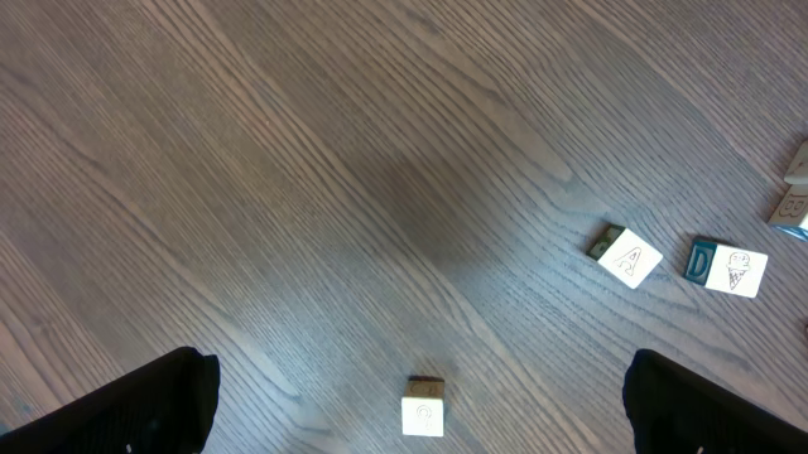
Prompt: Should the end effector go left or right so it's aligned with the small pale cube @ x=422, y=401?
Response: Should be right.

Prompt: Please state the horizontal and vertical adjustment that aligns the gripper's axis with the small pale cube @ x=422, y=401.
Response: Go 1.3 cm to the right and 17.6 cm down.

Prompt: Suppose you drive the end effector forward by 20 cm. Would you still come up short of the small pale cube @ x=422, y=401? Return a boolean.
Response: false

